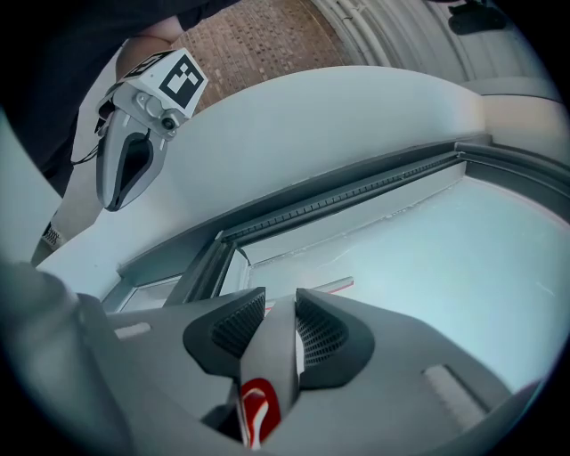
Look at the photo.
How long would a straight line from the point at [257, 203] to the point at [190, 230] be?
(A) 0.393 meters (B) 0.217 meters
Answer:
(B) 0.217 meters
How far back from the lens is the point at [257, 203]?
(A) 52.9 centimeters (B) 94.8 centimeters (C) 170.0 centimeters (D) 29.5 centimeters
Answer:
(D) 29.5 centimeters
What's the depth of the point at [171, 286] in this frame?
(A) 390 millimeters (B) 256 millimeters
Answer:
(A) 390 millimeters
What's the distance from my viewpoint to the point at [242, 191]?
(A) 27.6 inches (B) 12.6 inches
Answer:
(B) 12.6 inches
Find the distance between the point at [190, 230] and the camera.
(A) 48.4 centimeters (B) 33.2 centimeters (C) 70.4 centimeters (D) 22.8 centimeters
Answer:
(B) 33.2 centimeters
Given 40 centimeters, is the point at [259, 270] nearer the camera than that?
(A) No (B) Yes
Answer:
(B) Yes
